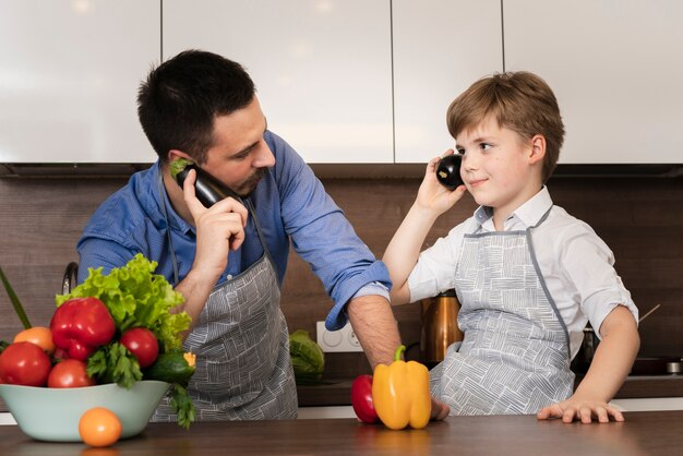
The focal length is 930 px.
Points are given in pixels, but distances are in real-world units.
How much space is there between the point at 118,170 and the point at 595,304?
1.59 m

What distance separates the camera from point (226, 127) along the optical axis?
173cm

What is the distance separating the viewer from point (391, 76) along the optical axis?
2635 millimetres

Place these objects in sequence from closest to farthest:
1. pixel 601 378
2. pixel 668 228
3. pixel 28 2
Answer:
pixel 601 378, pixel 28 2, pixel 668 228

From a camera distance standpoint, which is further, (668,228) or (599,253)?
(668,228)

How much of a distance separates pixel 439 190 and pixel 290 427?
858 mm

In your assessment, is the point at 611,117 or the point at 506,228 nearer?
the point at 506,228

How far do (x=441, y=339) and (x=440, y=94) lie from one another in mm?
694

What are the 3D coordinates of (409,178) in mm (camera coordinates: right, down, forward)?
(218, -159, 2975)

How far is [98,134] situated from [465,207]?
3.83 ft

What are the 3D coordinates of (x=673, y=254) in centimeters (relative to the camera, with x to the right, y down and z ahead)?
(109, 9, 304)

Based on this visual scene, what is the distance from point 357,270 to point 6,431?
2.24 feet

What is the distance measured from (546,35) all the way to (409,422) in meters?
1.67

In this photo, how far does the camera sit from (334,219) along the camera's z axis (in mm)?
1830

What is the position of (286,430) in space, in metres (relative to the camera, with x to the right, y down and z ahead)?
(-0.08, 0.28, 1.27)

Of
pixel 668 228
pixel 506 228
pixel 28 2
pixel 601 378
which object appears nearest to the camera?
pixel 601 378

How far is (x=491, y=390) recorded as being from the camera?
175 centimetres

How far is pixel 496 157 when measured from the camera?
6.20ft

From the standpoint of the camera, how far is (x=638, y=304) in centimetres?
300

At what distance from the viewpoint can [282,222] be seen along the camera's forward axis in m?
1.93

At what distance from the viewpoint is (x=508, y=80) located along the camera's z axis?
1.98 m

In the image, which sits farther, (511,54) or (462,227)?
(511,54)

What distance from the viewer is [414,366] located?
132 centimetres
